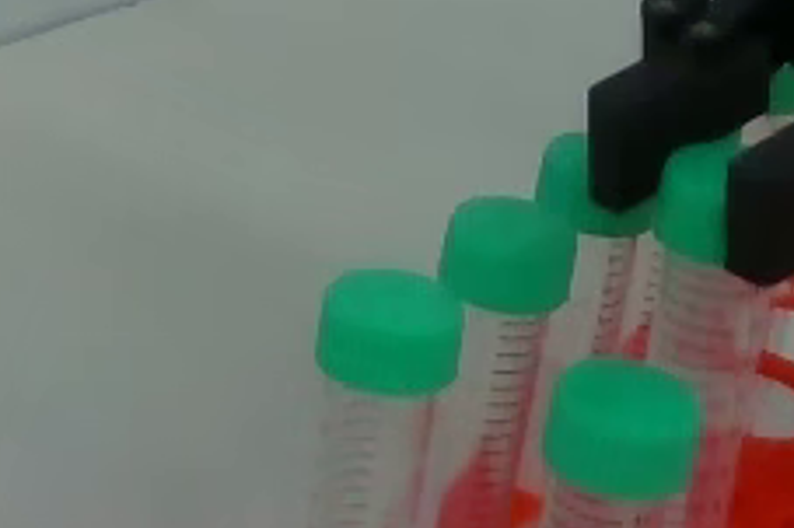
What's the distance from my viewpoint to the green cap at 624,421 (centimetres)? 28.8cm
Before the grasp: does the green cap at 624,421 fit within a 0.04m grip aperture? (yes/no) Yes
